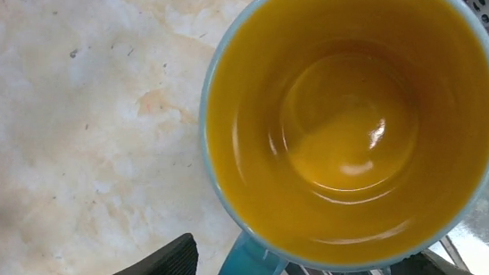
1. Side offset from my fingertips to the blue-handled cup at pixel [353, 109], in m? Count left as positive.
-0.021
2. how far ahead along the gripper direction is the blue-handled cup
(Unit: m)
0.027
